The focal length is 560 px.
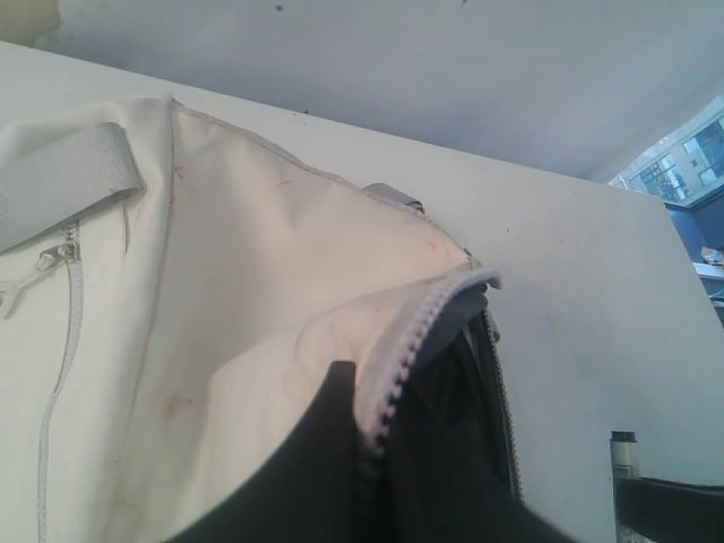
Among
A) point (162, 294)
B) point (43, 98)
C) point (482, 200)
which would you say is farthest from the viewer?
point (482, 200)

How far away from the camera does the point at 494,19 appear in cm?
54.2

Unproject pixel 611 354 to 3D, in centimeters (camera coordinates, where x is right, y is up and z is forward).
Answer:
(26.9, -11.6, 60.1)

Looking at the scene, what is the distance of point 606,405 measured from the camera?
0.558 m

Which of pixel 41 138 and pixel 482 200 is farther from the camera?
pixel 482 200

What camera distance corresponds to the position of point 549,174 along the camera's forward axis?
72.7 centimetres

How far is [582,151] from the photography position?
752 millimetres

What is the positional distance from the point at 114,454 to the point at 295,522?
20.5 cm

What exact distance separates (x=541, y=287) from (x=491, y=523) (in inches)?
22.34

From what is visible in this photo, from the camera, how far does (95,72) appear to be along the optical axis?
48.2 cm

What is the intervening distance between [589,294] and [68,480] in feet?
1.830

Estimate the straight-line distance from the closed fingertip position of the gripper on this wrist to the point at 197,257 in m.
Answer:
0.215

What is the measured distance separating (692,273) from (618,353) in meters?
0.255

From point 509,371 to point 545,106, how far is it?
0.328 m

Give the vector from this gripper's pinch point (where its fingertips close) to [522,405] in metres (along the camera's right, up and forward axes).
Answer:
(0.145, -0.112, 0.388)

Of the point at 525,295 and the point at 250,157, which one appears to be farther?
the point at 525,295

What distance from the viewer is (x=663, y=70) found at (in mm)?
633

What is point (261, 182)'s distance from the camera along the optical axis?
0.355 metres

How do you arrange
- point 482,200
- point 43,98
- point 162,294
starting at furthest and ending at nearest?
point 482,200, point 43,98, point 162,294

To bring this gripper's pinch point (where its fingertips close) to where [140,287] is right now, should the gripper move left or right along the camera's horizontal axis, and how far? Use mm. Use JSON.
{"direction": "left", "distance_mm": 110}

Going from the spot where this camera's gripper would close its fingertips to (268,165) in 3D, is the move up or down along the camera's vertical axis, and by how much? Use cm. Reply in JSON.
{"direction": "up", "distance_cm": 8.5}

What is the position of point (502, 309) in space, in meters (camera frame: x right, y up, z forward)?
(0.143, -0.063, 0.557)

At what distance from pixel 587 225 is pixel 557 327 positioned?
0.619 ft

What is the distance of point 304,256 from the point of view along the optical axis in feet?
1.147

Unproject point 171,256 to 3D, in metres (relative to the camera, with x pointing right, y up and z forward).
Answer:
(-0.100, -0.005, 0.297)

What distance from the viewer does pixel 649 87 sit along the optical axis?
25.85 inches

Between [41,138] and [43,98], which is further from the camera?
[43,98]
